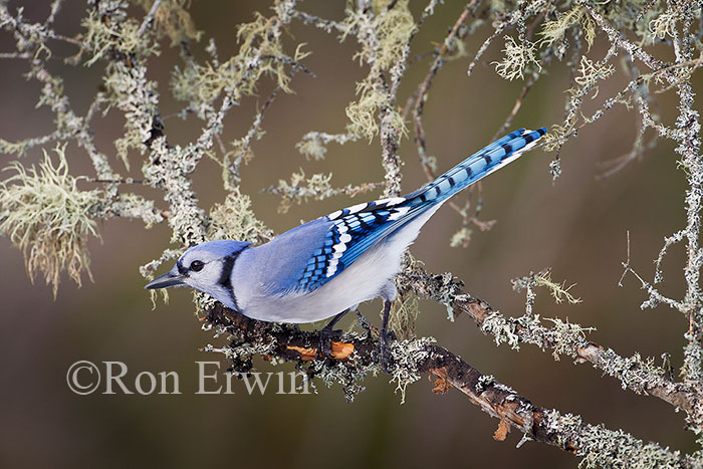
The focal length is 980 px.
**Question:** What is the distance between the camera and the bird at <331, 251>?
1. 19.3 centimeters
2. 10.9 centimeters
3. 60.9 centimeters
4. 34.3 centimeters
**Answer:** 3

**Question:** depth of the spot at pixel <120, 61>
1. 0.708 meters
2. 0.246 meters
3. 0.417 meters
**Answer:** 1

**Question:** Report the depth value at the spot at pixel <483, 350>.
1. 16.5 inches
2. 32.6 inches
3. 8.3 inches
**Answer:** 2

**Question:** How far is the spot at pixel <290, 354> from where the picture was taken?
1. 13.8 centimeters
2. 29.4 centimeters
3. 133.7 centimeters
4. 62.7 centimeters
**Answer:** 4

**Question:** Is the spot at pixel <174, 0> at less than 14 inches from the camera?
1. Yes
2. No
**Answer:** 2

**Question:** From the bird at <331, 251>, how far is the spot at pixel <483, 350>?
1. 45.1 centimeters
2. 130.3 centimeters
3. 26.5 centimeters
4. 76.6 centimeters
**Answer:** 3

